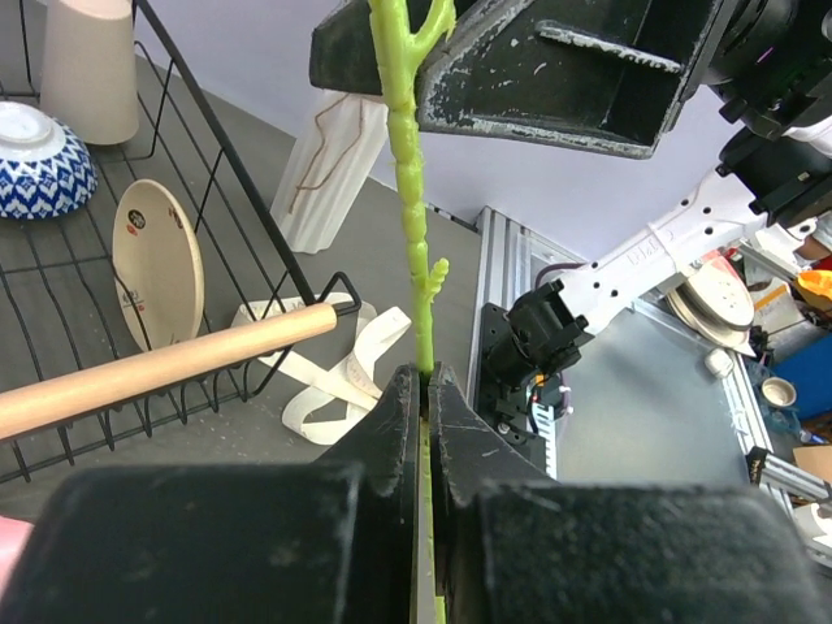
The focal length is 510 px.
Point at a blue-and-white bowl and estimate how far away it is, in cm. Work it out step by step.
Pixel: (47, 172)
Edge pixels: (48, 117), (48, 217)
Size in the image = 217 - 117 = 100 px
Real size ≈ 8.8 cm
Depth = focal length · real size / size in the image = 510 · 8.8 / 100 = 44.9 cm
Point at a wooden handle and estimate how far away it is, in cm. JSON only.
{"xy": [35, 406], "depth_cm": 21.9}
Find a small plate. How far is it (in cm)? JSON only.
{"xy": [157, 260], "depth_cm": 42.9}
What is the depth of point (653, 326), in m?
0.89
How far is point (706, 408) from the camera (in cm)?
82.9
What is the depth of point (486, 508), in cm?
3.5
